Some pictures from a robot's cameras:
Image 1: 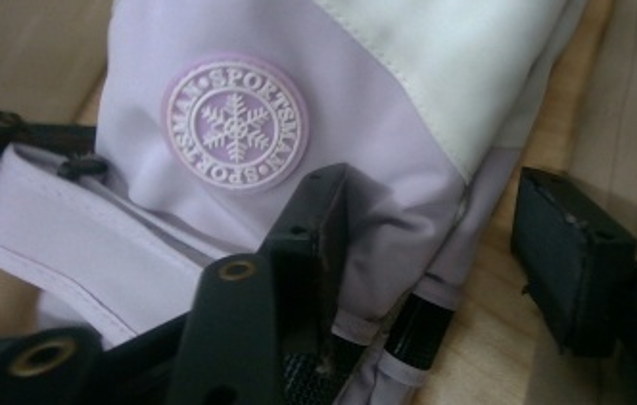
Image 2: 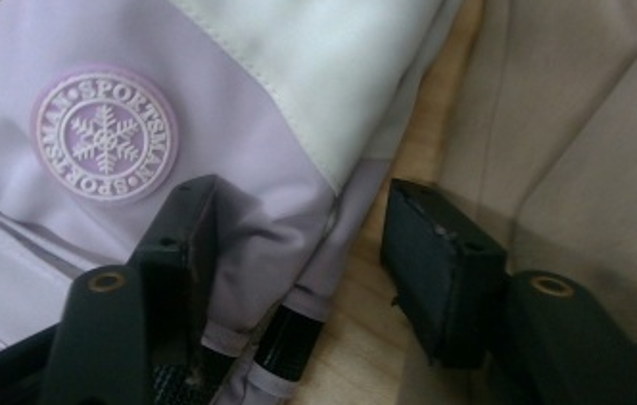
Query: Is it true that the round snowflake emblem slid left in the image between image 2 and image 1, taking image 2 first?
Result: no
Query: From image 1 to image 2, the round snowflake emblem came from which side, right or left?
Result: right
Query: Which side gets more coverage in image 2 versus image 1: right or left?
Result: right
